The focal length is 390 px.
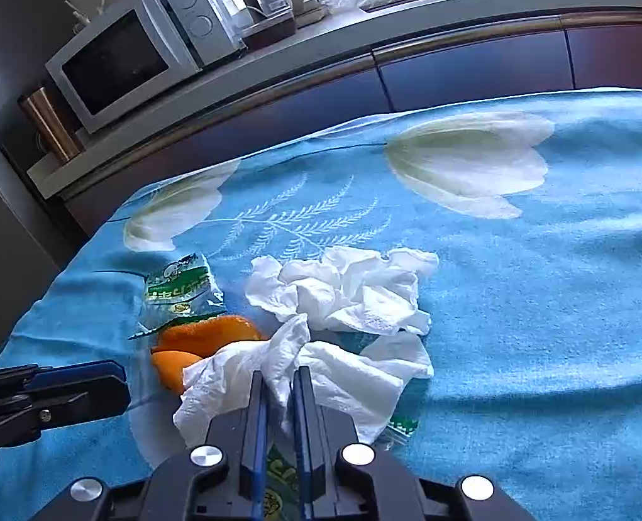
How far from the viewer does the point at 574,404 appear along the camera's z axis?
0.372 ft

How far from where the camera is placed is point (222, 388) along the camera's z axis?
0.134 metres

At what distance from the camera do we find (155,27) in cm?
62.2

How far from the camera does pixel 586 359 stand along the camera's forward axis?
0.408ft

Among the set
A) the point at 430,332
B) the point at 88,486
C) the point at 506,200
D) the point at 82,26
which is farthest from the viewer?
the point at 82,26

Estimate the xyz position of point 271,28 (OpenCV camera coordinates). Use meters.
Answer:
(-0.091, -0.497, 0.713)

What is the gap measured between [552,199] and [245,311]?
19.5 centimetres

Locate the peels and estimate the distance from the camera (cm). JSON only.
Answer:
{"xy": [205, 343], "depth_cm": 18.9}

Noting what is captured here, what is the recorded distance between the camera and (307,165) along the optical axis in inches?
13.11

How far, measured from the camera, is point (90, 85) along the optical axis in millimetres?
747

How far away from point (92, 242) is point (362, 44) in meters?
0.478

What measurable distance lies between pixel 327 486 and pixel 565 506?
89mm

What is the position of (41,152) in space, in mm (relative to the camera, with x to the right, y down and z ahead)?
(-656, -277, 724)

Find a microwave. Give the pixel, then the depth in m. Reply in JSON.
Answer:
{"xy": [142, 48], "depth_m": 0.678}

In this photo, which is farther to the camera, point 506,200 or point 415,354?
point 506,200

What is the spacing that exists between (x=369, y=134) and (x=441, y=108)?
0.069 meters

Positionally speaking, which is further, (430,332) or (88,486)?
(430,332)

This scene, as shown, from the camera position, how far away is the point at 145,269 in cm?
31.3

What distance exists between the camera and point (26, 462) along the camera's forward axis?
179 millimetres
